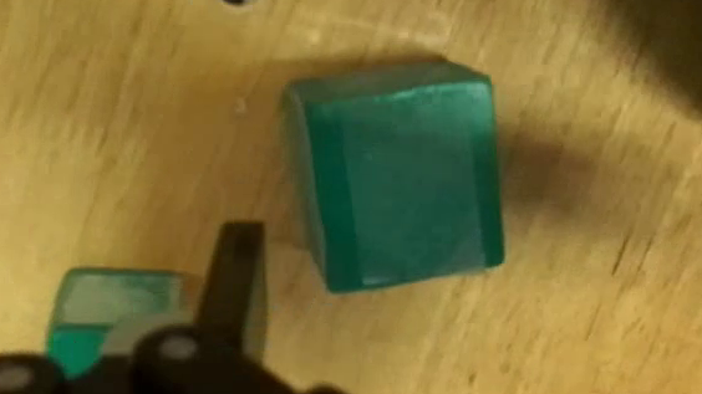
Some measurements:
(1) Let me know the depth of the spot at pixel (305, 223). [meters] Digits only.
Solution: 0.200
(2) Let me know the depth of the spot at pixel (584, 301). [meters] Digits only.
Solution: 0.226
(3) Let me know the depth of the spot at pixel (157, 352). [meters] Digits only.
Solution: 0.112
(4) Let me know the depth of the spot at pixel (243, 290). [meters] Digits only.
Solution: 0.130
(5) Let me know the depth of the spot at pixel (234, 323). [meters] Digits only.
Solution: 0.123
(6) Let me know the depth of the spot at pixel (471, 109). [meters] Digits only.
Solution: 0.175
